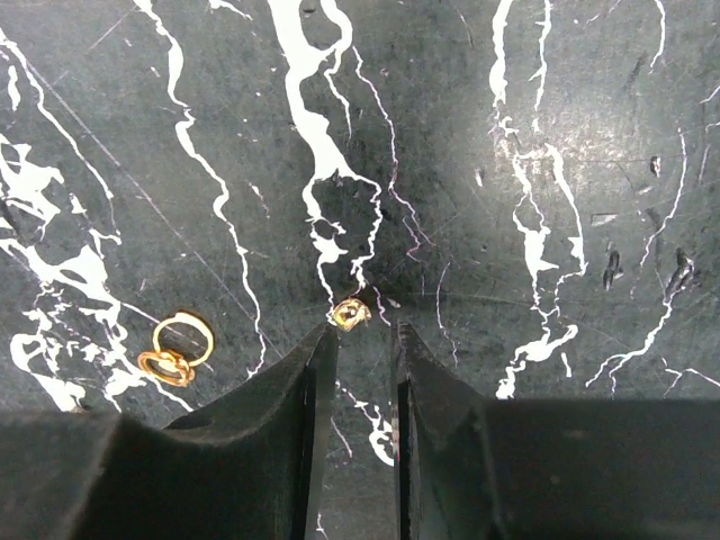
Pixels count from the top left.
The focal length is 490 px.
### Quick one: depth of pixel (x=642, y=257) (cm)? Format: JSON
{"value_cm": 14.5}

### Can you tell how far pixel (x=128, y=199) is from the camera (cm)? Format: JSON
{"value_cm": 15.9}

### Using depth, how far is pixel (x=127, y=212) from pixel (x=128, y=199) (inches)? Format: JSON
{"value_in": 0.2}

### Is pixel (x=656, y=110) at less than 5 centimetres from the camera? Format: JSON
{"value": false}

